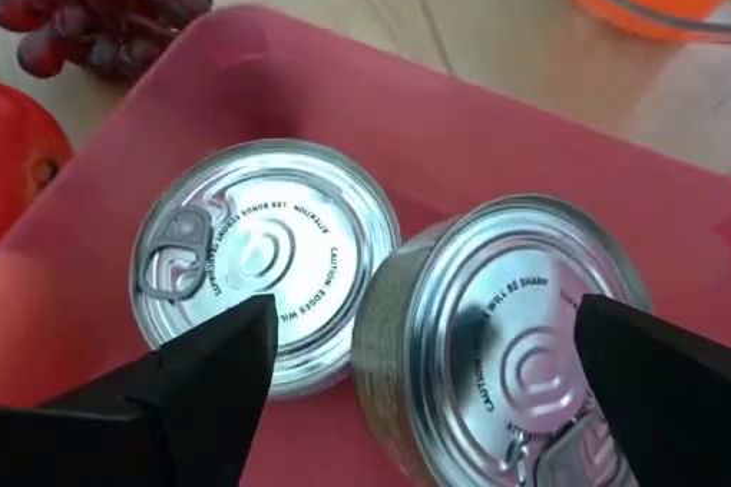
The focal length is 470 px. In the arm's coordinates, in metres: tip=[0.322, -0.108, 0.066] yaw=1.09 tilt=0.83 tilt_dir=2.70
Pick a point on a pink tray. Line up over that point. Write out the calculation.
Pink tray: at (349, 100)
Spot straight below the gripper: (425, 310)
Gap right in the picture ~ -0.021 m
Gap up in the picture ~ 0.075 m
Picture right, in the arm's axes = (cos(yaw), sin(yaw)) = (cos(1.09), sin(1.09)) = (0.462, 0.887)
Picture up, in the arm's axes = (-sin(yaw), cos(yaw)) = (-0.887, 0.462)
Move = gap right * picture right + gap up * picture up = -0.021 * (0.462, 0.887) + 0.075 * (-0.887, 0.462) = (-0.076, 0.016) m
Target = tip + move = (0.322, -0.108) + (-0.076, 0.016) = (0.246, -0.092) m
Distance to move = sqrt((-0.076)**2 + 0.016**2) = 0.078 m
Lined up to begin with (within 0.02 m)? 0.078 >= 0.02, so no
